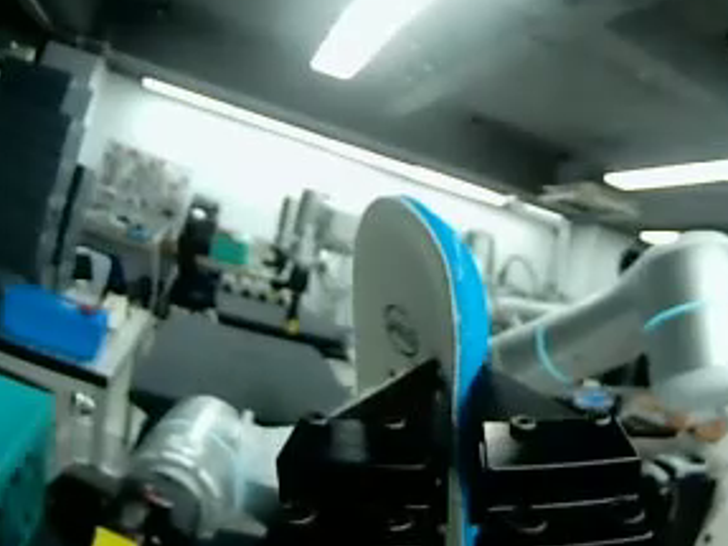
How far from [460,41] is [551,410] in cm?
364.5

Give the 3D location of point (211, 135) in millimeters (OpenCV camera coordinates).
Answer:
(-1462, -1228, 4802)

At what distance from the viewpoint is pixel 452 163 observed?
15.617ft

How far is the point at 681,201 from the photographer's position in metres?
4.473

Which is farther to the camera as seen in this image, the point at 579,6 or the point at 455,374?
the point at 579,6

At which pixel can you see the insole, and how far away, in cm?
(404, 318), 13.6 cm

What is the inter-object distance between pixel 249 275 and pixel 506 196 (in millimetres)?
2520

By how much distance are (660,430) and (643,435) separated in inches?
4.48

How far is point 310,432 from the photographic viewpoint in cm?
9.2

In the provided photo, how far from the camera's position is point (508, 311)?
190.5 cm

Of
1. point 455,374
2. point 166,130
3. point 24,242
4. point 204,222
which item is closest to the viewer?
point 455,374

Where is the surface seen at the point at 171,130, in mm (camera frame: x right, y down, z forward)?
(-1868, -1262, 4745)

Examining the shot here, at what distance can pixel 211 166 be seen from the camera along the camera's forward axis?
4.815 m

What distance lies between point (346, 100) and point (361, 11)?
7.875 feet

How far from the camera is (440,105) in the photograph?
463.9 cm

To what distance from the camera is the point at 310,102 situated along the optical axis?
15.119ft

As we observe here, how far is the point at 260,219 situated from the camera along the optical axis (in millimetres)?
4893

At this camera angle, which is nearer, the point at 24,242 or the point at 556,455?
the point at 556,455
